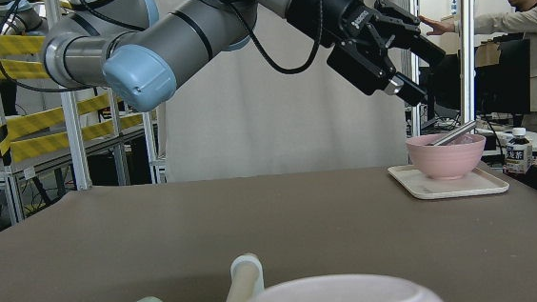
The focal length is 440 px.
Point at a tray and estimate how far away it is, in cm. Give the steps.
Location: (477, 183)
Edge pixels: (398, 181), (509, 186)
Apparent size = sqrt((509 - 398)^2 + (186 - 181)^2) = 111 px
Actual size: about 25.0 cm
Distance = focal length * actual size / apparent size = 440 * 25.0 / 111 = 99.1 cm
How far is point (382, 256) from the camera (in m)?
0.697
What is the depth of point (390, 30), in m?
0.464
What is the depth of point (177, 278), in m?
0.678
